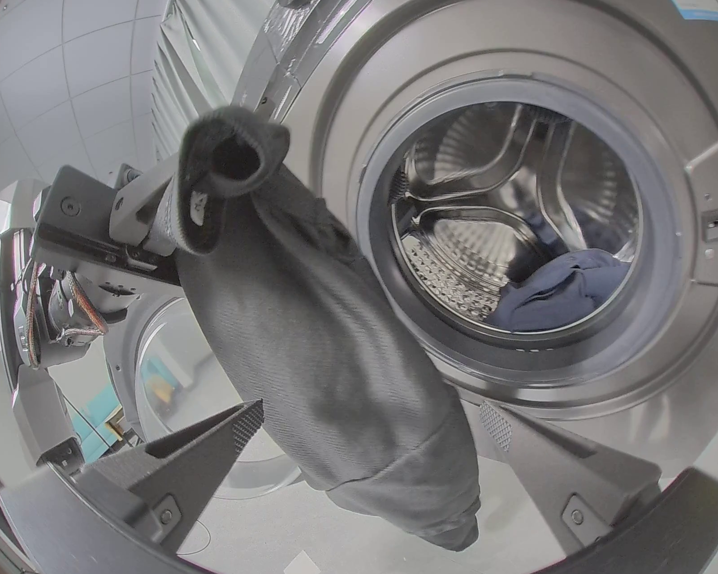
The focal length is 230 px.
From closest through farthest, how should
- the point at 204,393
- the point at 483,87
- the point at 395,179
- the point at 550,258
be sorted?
the point at 483,87 → the point at 395,179 → the point at 204,393 → the point at 550,258

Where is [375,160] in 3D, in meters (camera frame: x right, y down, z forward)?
(0.015, -0.121, 0.206)

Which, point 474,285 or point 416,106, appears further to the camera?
point 474,285

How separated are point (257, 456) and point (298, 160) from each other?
0.471 meters

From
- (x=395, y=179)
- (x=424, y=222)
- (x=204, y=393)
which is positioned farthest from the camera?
(x=424, y=222)

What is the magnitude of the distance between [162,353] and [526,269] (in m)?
0.700

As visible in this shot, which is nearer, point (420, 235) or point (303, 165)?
point (303, 165)

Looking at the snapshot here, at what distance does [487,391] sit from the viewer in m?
0.289

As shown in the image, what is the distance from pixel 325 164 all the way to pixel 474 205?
0.339 meters

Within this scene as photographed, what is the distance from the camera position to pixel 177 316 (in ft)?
0.872

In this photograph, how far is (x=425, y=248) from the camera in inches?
21.99

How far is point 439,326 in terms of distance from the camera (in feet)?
1.093

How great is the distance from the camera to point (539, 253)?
39.9 centimetres

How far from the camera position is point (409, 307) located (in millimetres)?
328

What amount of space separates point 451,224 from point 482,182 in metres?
0.134

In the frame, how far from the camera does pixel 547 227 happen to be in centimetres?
35.5

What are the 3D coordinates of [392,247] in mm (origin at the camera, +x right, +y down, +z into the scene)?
(48, -57, 330)

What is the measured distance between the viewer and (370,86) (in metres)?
0.167

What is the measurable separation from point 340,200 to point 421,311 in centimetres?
19.4

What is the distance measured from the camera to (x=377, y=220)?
0.278m

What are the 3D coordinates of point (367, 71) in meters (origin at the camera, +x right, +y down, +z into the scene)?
(0.006, -0.191, 0.159)

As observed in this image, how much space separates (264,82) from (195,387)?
0.419 metres

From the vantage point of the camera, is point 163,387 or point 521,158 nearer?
point 163,387
